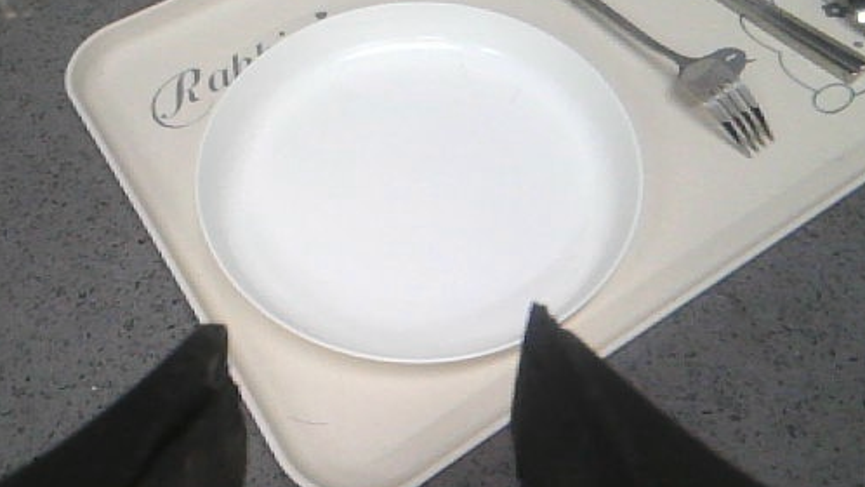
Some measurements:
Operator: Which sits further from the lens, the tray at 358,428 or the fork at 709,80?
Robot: The fork, by depth.
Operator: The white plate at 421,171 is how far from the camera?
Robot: Roughly 14.6in.
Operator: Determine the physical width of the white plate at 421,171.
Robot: I'd estimate 7.2in.
